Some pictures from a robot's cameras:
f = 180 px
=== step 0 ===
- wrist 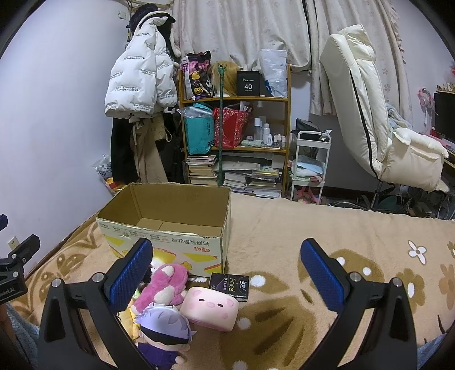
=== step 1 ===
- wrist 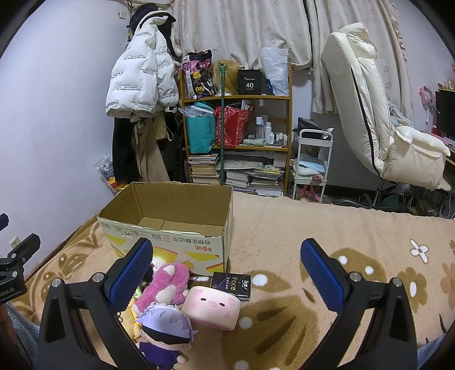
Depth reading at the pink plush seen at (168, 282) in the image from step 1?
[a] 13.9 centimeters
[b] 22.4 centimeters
b
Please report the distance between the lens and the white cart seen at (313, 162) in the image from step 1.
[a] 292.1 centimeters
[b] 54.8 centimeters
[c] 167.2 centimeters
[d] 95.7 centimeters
d
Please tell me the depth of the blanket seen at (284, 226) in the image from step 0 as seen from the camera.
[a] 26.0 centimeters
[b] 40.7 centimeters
b
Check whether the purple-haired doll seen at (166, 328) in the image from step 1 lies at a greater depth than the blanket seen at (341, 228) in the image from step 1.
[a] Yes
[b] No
b
